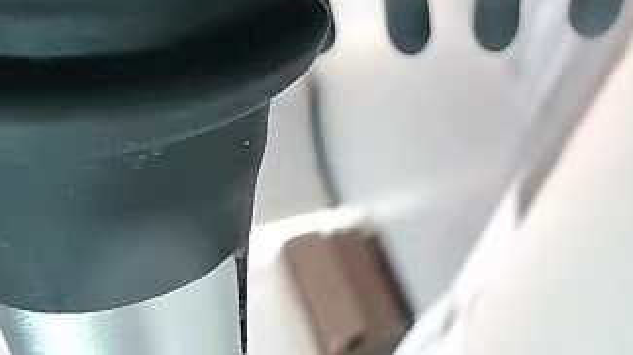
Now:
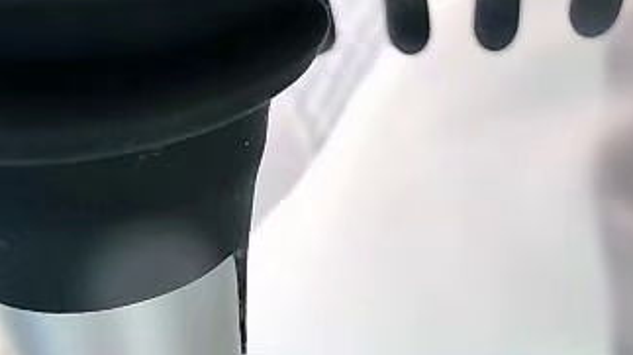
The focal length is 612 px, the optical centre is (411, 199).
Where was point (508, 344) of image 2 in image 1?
out of view
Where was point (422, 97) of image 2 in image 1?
out of view
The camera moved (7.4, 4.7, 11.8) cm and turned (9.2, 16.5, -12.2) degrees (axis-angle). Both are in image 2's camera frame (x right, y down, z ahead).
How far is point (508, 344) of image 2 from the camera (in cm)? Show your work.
In image 1: out of view, so can't triangulate
Depth ≈ 24.7 cm
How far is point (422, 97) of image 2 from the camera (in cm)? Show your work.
In image 1: out of view, so can't triangulate
Depth ≈ 31.7 cm
